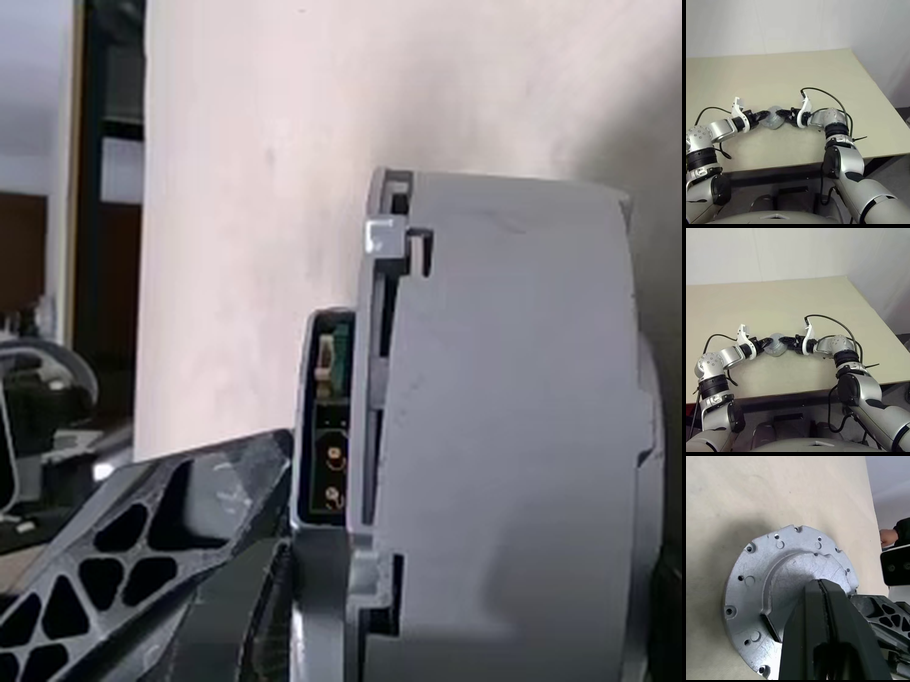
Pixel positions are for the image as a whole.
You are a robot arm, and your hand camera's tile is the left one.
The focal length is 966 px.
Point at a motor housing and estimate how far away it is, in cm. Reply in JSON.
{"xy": [508, 503], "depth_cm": 8.2}
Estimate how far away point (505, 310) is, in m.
0.088
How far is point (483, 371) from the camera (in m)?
0.085
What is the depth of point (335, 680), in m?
0.111
